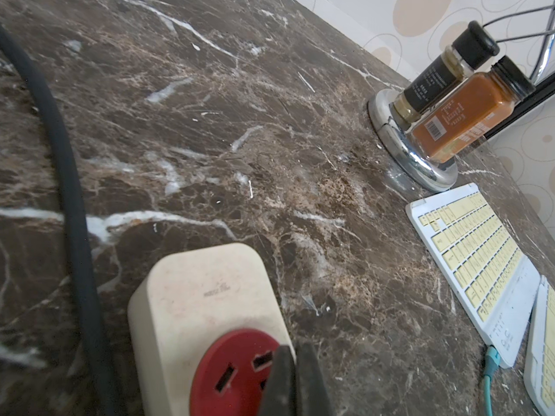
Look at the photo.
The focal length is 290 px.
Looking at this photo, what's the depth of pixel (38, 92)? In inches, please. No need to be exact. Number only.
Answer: 5
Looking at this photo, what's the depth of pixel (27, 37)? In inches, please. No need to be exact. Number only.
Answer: 6
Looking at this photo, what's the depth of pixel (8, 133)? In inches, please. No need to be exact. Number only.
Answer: 5
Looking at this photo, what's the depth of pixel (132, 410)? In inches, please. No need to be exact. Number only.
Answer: 4
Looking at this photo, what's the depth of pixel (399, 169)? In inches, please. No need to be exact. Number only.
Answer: 13
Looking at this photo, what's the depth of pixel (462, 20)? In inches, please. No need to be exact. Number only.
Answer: 20
